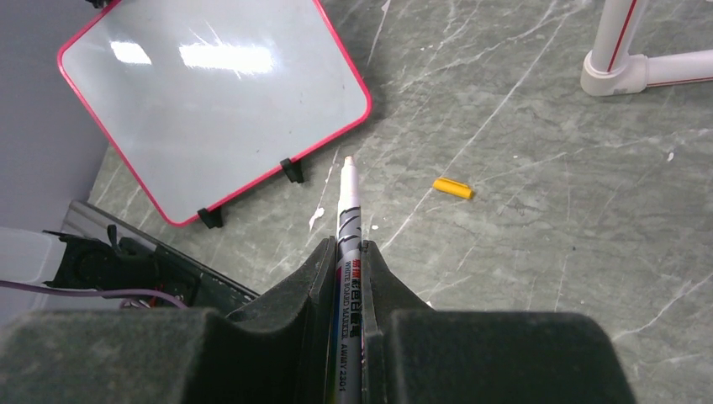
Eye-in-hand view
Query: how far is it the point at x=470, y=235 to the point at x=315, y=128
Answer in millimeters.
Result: approx 221 mm
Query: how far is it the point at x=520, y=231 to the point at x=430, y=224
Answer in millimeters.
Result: approx 92 mm
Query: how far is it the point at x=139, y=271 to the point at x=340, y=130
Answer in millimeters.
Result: approx 357 mm
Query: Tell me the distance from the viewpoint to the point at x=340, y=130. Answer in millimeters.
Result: Roughly 441 mm from the viewpoint.
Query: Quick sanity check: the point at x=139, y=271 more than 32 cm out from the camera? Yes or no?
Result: yes
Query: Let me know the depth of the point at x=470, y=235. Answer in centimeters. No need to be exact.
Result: Somewhere near 38 cm.
